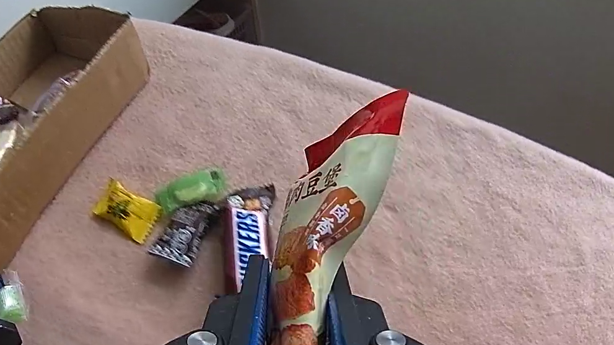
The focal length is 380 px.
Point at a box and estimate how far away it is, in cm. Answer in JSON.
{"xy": [52, 43], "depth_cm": 34.3}
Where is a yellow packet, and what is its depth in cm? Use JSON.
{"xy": [131, 213], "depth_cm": 23.1}
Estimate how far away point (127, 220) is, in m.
0.229
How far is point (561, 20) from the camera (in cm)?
48.8
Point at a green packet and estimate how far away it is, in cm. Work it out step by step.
Position in the image: (203, 185)
Edges: (156, 201), (225, 178)
Apparent size = √((225 - 156)² + (201 - 178)²) = 73 px
Physical size ≈ 4.8 cm
Distance from the camera = focal length · physical size / apparent size = 380 · 4.8 / 73 = 25.0 cm
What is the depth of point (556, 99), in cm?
60.3
